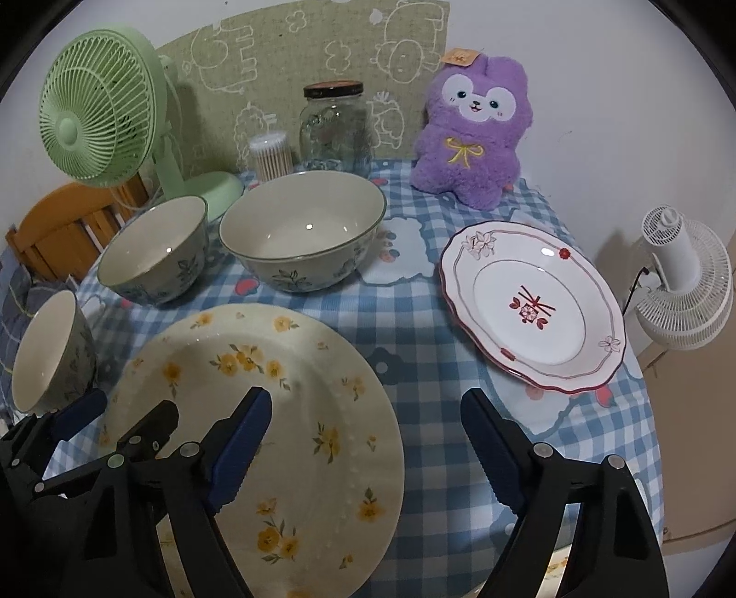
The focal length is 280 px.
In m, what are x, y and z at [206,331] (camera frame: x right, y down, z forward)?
(-0.112, 0.011, 0.176)

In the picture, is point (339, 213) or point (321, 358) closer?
point (321, 358)

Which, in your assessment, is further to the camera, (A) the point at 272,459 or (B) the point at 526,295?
(B) the point at 526,295

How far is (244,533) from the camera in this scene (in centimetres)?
11.6

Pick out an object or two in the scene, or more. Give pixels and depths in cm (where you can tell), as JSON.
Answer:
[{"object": "glass jar", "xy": [336, 123]}, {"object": "white fan", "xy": [681, 286]}, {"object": "purple plush toy", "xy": [474, 134], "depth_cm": 25.4}, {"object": "green fan", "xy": [102, 106]}]

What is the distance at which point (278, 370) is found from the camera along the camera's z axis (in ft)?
0.57

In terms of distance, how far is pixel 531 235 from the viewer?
9.47 inches

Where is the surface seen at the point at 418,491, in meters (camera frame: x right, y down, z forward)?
(0.031, 0.102, 0.141)

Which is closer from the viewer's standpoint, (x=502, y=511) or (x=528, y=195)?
(x=502, y=511)

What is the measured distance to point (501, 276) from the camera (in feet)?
0.77

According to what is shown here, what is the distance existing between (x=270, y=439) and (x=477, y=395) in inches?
4.90

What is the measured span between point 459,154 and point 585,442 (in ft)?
1.03

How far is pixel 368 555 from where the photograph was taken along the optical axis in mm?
95

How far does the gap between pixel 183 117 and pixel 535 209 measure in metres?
0.56

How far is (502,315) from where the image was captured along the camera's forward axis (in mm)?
212

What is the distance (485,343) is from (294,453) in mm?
133

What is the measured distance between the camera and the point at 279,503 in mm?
131

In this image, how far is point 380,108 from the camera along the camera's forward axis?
1.074ft
